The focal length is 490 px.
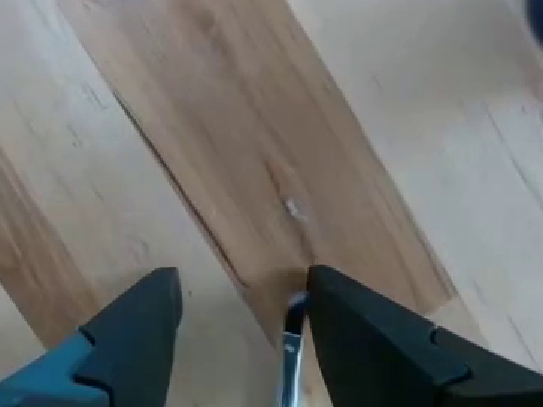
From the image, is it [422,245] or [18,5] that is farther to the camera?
[422,245]

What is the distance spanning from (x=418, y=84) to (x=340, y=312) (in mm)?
46

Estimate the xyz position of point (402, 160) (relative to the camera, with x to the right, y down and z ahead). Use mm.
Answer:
(25, -8, 99)

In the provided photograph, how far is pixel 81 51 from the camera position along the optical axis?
3.29 inches

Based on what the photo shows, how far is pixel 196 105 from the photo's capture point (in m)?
0.09

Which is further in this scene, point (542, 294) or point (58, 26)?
point (542, 294)

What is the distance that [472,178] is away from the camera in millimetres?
102

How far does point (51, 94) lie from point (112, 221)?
0.03 m

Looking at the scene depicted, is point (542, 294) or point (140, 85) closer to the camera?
point (140, 85)

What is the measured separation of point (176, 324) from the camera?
3.69 inches

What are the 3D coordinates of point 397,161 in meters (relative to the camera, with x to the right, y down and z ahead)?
(0.024, -0.008, 0.098)

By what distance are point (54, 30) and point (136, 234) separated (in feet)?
0.13

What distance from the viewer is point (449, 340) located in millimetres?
73

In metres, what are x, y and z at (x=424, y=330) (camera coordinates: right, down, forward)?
(0.022, 0.019, 0.076)

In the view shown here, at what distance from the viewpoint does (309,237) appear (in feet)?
0.32

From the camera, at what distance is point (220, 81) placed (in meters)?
0.09

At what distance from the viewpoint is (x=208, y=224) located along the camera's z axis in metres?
0.09

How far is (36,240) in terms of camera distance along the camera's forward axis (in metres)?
0.08

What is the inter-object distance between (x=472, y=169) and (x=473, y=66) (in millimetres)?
20

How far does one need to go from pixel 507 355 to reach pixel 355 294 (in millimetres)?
40
